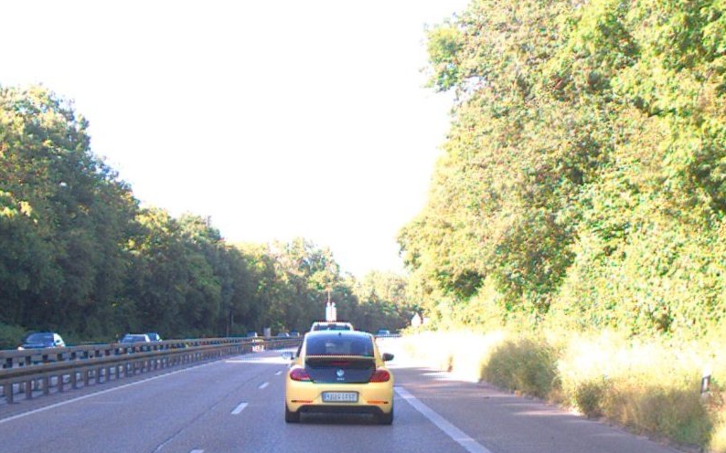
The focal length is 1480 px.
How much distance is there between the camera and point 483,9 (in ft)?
182

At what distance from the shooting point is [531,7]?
2089 inches

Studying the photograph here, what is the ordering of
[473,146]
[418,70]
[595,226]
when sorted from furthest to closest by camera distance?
[418,70], [473,146], [595,226]

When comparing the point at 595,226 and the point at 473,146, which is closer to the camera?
the point at 595,226

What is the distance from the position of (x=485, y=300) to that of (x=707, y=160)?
48250mm

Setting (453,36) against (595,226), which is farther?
(453,36)

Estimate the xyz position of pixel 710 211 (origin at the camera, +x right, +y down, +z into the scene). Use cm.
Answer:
(744, -29, 3173)

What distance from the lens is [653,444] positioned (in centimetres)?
2015

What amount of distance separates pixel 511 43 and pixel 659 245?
59.4ft

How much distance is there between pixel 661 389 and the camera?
2405 centimetres

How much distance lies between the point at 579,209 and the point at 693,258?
18888 mm

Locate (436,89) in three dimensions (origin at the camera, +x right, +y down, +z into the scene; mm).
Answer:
(3279, -5768, 66254)

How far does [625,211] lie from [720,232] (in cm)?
1051

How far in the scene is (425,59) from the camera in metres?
60.4

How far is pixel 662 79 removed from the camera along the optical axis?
31.1 metres

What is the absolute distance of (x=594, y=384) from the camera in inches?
1062

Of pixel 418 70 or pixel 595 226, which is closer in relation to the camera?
pixel 595 226

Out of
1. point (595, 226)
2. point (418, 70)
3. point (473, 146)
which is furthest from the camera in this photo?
point (418, 70)

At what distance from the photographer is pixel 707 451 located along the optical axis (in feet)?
64.6

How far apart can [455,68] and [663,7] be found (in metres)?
30.4

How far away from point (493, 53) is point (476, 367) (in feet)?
36.6

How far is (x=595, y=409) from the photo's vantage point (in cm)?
2680

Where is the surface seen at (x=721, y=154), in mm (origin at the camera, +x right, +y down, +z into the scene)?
(7562, -1433, 31323)
